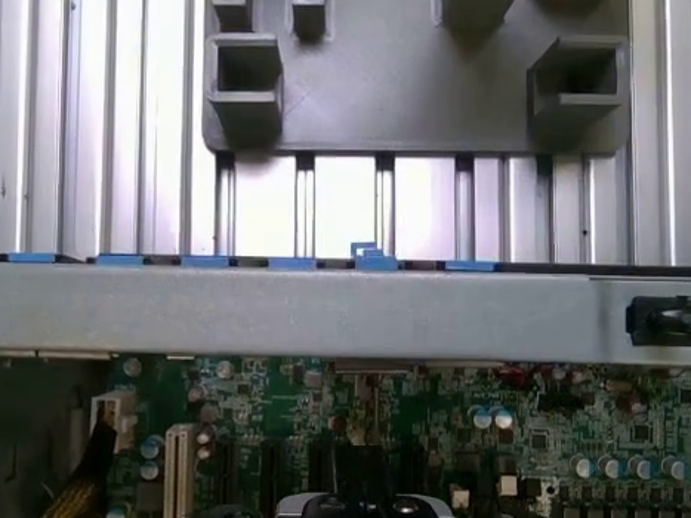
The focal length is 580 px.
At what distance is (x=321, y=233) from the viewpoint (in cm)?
28.8

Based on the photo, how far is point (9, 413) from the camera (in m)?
0.186

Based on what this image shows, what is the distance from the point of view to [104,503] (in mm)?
250

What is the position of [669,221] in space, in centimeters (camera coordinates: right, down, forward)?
(16.0, -1.8, 29.7)

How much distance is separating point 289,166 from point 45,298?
0.193 metres

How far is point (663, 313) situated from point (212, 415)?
0.195 meters

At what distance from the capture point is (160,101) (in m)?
0.290

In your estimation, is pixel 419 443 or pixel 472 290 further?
pixel 419 443

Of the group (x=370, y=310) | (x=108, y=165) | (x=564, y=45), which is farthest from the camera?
(x=108, y=165)

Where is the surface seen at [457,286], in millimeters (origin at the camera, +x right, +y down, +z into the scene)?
(21, 5, 113)

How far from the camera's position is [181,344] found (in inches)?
4.29

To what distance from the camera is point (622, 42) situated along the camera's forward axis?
25.5 centimetres

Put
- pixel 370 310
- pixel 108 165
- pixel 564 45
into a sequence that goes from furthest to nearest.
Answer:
pixel 108 165 > pixel 564 45 > pixel 370 310

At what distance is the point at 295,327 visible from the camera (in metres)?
0.111

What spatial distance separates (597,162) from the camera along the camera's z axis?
299 millimetres

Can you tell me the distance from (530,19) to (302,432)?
0.745 feet

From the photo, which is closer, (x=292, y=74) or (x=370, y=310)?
(x=370, y=310)

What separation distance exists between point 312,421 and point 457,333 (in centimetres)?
16.2

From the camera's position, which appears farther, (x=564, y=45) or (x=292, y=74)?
(x=292, y=74)

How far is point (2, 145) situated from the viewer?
0.283 meters

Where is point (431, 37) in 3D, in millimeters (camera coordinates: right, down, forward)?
(42, -108, 291)

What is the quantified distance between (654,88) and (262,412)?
0.251m

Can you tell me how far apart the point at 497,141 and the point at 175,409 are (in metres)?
0.199
